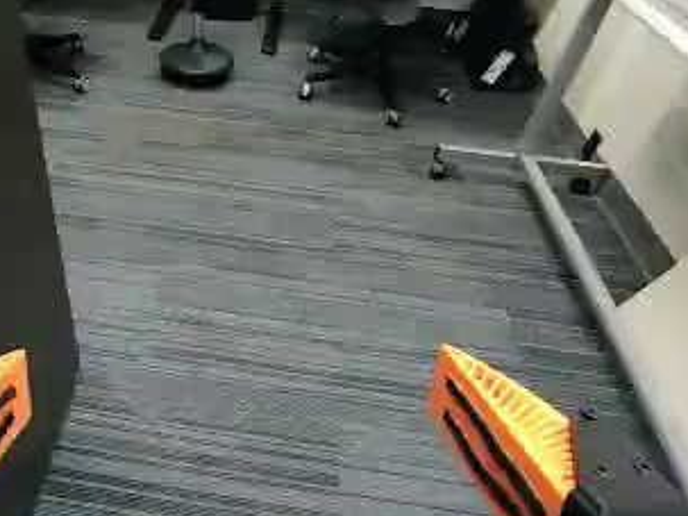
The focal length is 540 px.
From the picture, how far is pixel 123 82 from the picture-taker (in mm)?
2056

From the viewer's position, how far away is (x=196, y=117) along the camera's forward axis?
6.453 ft

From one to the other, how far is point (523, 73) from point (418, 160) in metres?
0.884

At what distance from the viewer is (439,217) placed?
70.74 inches

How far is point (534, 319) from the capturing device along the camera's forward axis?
154.6 centimetres

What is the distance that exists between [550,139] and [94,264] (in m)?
1.753

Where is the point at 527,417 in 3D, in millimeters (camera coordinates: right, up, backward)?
(46, -41, -156)

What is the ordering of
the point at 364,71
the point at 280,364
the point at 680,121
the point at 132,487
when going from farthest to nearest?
the point at 364,71 > the point at 680,121 > the point at 280,364 > the point at 132,487

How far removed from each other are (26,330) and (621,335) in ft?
4.280

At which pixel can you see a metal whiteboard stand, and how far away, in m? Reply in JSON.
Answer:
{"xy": [521, 153], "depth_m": 1.935}

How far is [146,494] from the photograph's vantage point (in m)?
0.966

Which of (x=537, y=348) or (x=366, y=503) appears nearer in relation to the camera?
(x=366, y=503)

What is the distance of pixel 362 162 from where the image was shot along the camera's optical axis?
1941 mm

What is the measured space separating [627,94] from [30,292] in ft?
6.328

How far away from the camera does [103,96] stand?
76.71 inches

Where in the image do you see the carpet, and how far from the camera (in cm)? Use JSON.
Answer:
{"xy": [198, 467], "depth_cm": 103.1}

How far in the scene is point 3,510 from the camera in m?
0.731

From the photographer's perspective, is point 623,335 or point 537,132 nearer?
point 623,335

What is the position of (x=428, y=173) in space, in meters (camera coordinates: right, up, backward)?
(0.271, 0.291, -1.961)
